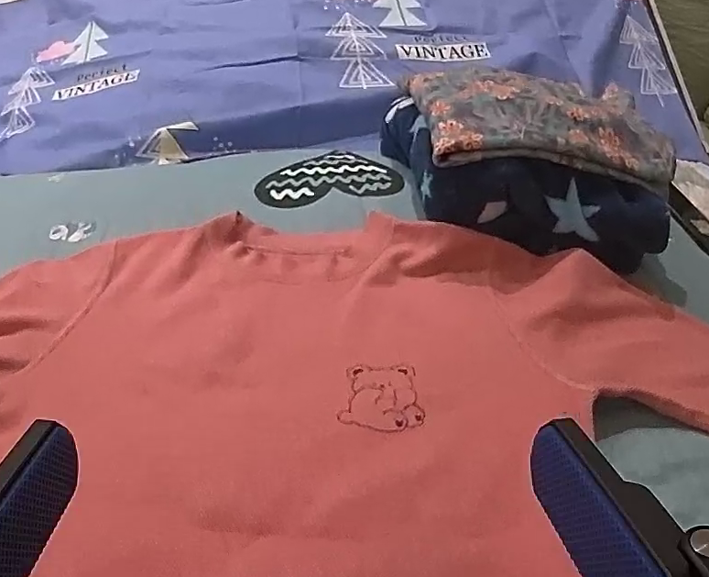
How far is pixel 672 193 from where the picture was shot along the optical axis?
2.163 ft

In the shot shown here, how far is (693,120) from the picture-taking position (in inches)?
36.35

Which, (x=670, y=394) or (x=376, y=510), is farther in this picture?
(x=670, y=394)

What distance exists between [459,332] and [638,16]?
0.989 m

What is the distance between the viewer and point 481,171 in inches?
15.93

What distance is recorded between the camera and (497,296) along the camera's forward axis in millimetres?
402

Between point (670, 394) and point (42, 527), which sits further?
point (670, 394)

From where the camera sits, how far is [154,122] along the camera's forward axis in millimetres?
759

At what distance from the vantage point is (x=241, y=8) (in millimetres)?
919

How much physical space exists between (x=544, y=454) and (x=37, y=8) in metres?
1.263

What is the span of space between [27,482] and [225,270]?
34.0cm

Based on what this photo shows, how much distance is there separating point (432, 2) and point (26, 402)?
94.5 centimetres

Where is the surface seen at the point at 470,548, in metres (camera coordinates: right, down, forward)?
(0.058, 0.125, 0.250)

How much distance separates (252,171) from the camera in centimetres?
57.0

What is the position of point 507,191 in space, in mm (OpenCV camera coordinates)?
(116, -72, 412)

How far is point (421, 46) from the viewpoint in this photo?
89.4cm

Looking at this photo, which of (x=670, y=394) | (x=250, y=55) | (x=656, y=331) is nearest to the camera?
(x=670, y=394)
